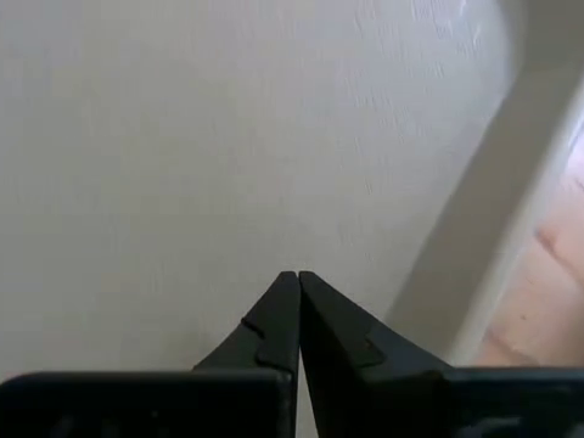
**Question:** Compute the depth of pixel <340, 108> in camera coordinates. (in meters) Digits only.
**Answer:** 0.142

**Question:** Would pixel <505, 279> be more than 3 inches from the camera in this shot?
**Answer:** Yep

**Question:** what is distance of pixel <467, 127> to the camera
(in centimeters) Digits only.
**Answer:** 15.9

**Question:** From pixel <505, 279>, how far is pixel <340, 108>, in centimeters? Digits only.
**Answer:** 9.3

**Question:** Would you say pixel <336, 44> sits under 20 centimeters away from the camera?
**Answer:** Yep

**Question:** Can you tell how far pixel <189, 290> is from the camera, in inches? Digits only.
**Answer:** 4.8

